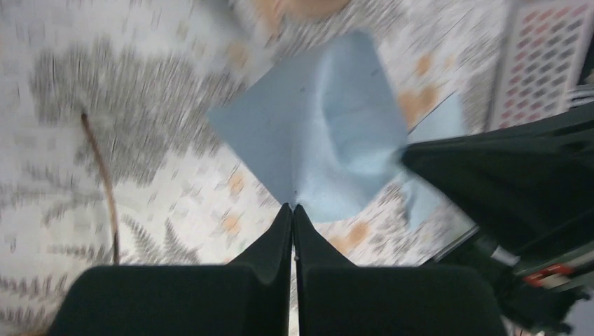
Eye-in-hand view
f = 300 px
Operator: Of the spot at <235, 19> and the spot at <555, 44>, which has the smaller depth?
Robot: Checking the spot at <235, 19> against the spot at <555, 44>, the one with less depth is the spot at <235, 19>.
Operator: When you look at this picture and think about how far things are from the camera, which would you say is nearer, the spot at <179, 211> or the spot at <419, 166>?
Robot: In this photo, of the spot at <179, 211> and the spot at <419, 166>, the one closer to the camera is the spot at <419, 166>.
Operator: Find out if the spot at <109, 170> is farther than 9 cm from the camera
True or false?
Robot: True
Operator: How far is the spot at <128, 75> from me, looking through this camera?
Robot: The z-distance from the camera to the spot at <128, 75> is 18.1 cm.
Operator: Checking: how far is the spot at <29, 278> from my camera right now?
Robot: From where the picture was taken, the spot at <29, 278> is about 18.2 cm away.
Operator: I want to know how far the spot at <235, 19> is from the spot at <179, 211>.
Robot: As the crow flies, the spot at <235, 19> to the spot at <179, 211> is 14.2 cm.
